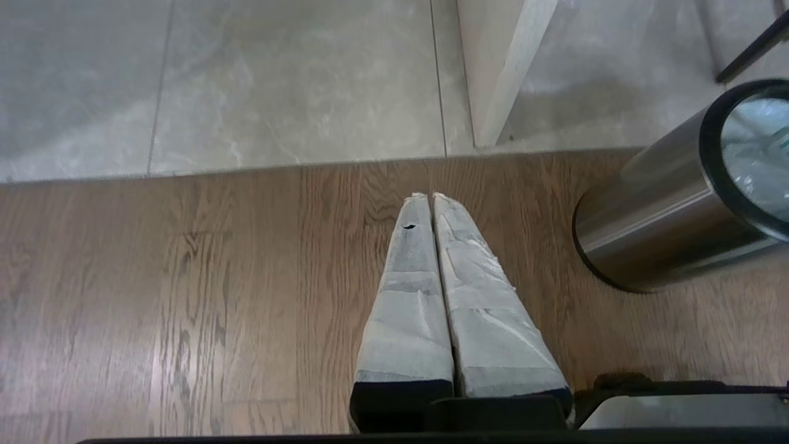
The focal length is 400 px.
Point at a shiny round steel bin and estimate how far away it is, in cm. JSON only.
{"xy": [686, 217], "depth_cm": 49.1}
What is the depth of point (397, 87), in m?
0.868
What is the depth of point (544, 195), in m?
0.784
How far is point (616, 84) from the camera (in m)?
0.849
